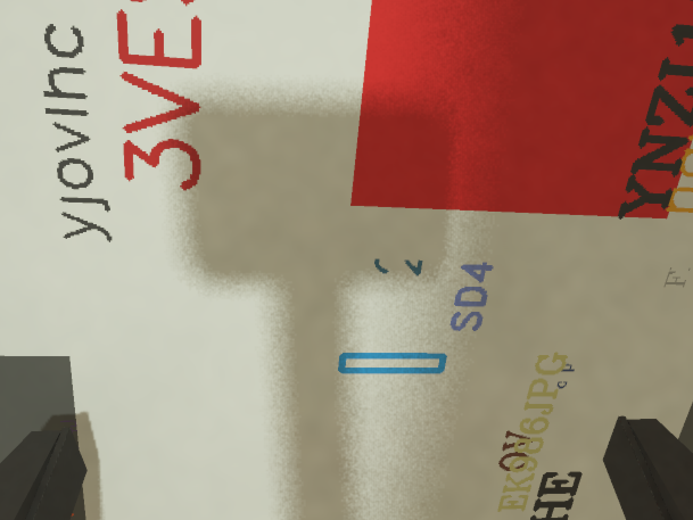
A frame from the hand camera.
The z-distance from the camera to the point at (x=520, y=97) is 12.3 centimetres.
The camera sees the point at (x=223, y=132) at a depth of 11.9 centimetres.
The camera depth at the point at (x=660, y=239) is 14.1 centimetres.
